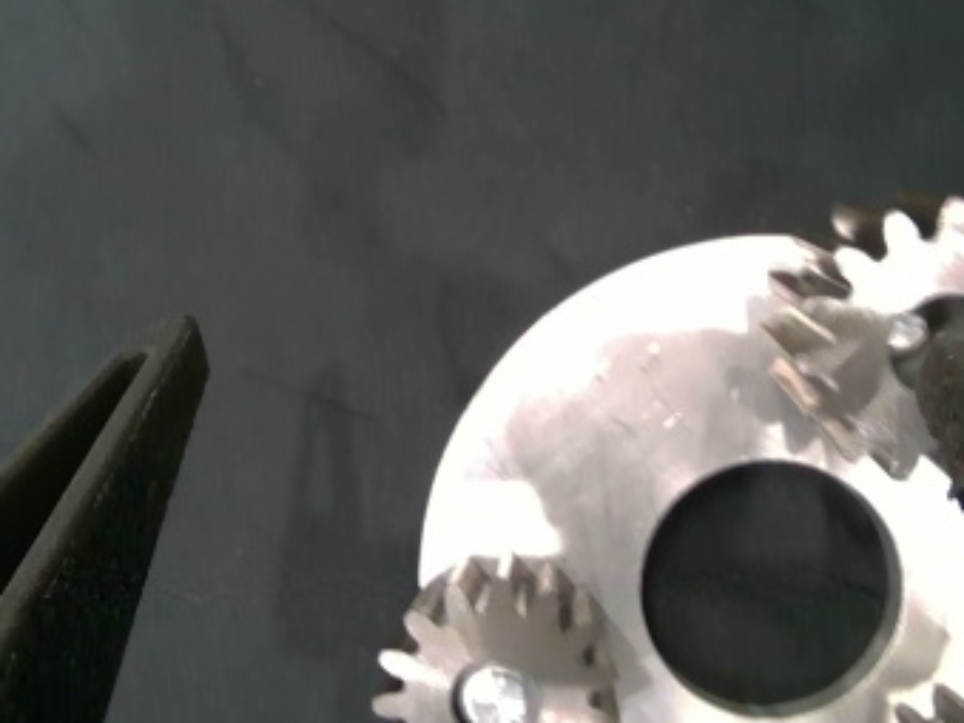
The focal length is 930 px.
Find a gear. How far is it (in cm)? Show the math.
Pixel: (501, 707)
Opposite edges: (393, 690), (612, 690)
Size in the image = 612 − 393 = 219 px
True size ≈ 3.7 cm
Depth = focal length × true size ÷ size in the image = 930 × 3.7 ÷ 219 = 15.7 cm
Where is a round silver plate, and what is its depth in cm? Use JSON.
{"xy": [629, 402], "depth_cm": 17.3}
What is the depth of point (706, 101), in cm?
18.9
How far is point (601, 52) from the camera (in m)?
0.190
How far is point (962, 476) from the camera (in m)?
0.113
